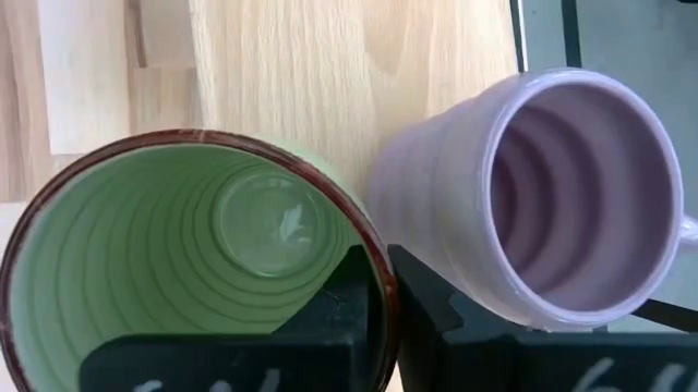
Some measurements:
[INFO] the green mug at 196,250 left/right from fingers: left by 3.0 inches
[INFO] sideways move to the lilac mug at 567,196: right by 3.1 inches
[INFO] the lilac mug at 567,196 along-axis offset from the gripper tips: 1.4 inches
